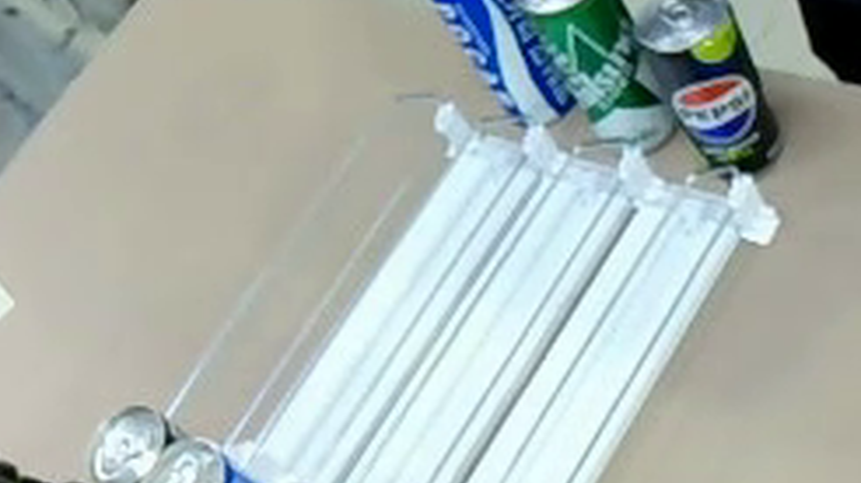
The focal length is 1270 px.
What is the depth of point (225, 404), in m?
0.784
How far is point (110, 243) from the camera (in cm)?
92.6
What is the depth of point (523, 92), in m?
0.784
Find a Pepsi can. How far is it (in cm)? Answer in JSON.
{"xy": [698, 57], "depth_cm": 64.5}
